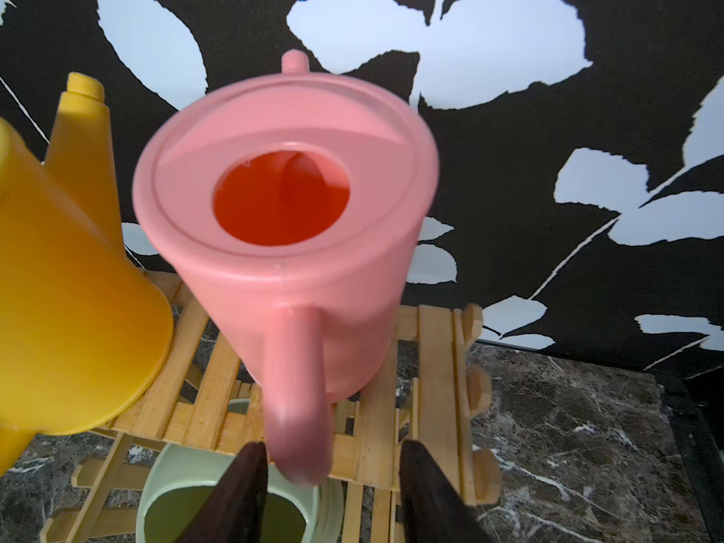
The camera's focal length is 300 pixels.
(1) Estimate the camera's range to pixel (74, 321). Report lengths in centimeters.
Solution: 11.6 centimeters
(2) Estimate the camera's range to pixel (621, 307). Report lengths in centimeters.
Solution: 41.2 centimeters
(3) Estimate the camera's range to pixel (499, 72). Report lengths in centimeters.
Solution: 22.9 centimeters
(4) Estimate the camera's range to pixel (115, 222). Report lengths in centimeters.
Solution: 16.2 centimeters
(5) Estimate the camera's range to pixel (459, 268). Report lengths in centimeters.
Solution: 39.9 centimeters
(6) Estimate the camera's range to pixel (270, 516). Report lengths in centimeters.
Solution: 19.3 centimeters
